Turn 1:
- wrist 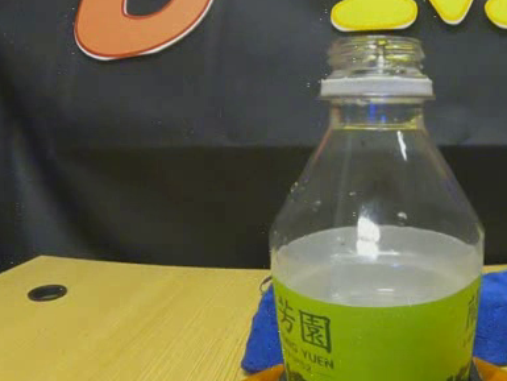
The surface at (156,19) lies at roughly 55.3 cm from the camera.
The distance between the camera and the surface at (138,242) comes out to 59.0 cm.
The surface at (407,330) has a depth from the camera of 8.2 cm.
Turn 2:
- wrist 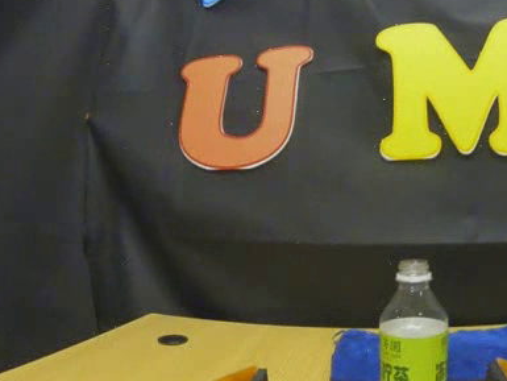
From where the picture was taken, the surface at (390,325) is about 29.7 cm away.
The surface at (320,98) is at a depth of 76.5 cm.
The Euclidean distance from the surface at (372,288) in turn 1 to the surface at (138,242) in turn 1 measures 54.4 cm.
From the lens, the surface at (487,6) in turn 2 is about 64.4 cm away.
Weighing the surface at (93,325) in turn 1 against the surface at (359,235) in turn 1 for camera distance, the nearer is the surface at (359,235) in turn 1.
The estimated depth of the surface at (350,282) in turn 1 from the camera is 8.6 cm.
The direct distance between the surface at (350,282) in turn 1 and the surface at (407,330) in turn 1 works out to 1.8 cm.
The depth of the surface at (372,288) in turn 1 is 8.4 cm.
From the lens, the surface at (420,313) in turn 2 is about 28.8 cm away.
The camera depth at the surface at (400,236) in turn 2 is 65.5 cm.
